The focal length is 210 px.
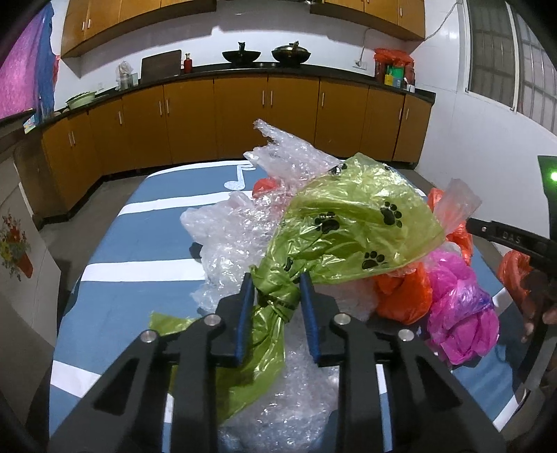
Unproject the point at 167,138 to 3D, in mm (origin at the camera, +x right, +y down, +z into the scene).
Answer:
(-834, -678, 1359)

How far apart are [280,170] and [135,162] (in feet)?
5.799

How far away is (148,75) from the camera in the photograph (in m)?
1.315

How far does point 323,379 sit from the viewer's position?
0.120m

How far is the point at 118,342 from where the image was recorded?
0.402 ft

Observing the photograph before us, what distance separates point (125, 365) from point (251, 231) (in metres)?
0.122

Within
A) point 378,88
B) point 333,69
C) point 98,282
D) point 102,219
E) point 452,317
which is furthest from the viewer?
point 333,69

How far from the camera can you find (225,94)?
49.16 inches

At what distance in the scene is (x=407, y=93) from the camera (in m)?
1.333

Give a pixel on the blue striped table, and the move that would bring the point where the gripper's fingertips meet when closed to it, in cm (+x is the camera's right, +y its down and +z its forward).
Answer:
(146, 244), offset (-15.5, -1.6, 8.8)

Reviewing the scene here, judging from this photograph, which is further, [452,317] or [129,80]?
[129,80]

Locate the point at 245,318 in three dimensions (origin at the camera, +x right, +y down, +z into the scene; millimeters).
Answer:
(-13, 37, 81)

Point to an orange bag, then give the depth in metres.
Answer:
(404, 293), 0.139 metres

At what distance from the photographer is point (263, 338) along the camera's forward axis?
0.097 m

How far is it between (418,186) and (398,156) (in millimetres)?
380

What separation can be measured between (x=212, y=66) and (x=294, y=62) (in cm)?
74.2

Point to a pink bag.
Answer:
(460, 307)

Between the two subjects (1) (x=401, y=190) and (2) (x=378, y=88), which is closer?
(1) (x=401, y=190)

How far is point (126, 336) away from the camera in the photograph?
0.422ft

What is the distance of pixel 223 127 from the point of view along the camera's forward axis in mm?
1400
